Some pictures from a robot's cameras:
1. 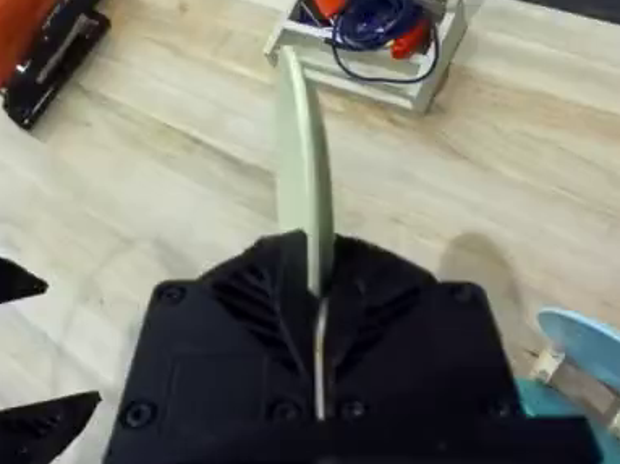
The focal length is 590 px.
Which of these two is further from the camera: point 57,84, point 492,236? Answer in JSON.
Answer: {"estimate": "point 57,84"}
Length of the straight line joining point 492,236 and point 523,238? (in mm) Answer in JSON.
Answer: {"estimate_mm": 26}
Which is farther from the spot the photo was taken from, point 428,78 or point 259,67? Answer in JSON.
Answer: {"estimate": "point 259,67"}
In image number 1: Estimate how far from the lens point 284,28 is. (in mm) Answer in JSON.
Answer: {"estimate_mm": 628}
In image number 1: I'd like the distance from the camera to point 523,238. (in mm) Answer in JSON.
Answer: {"estimate_mm": 526}
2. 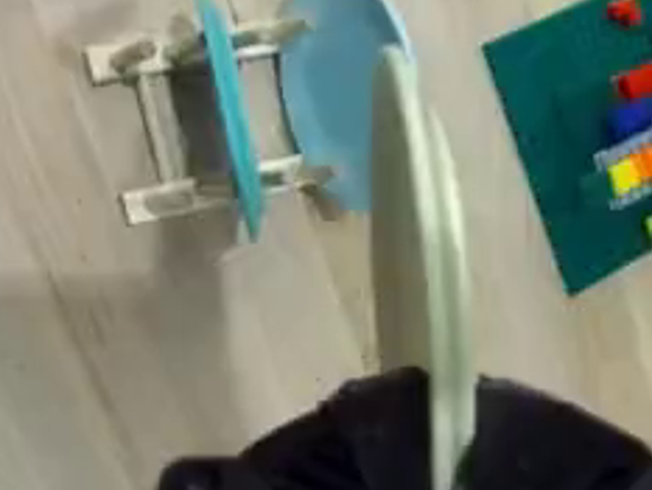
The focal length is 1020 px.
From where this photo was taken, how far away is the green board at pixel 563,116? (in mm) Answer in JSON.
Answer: {"estimate_mm": 606}
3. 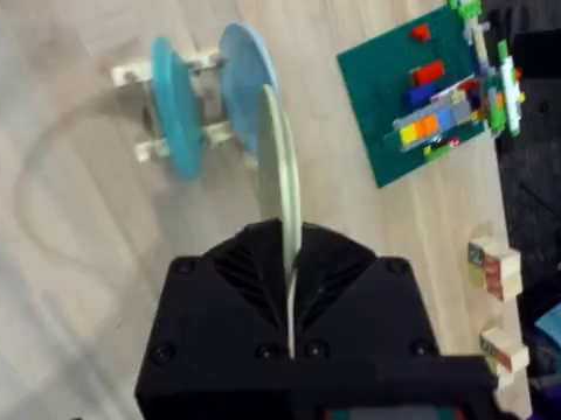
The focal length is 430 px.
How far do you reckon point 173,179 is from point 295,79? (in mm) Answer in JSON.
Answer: {"estimate_mm": 159}
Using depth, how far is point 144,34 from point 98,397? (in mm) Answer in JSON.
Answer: {"estimate_mm": 375}
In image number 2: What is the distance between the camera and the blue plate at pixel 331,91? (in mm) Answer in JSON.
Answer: {"estimate_mm": 489}
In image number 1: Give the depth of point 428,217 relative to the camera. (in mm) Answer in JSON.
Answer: {"estimate_mm": 561}
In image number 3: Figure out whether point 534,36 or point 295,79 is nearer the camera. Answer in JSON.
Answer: {"estimate": "point 295,79"}
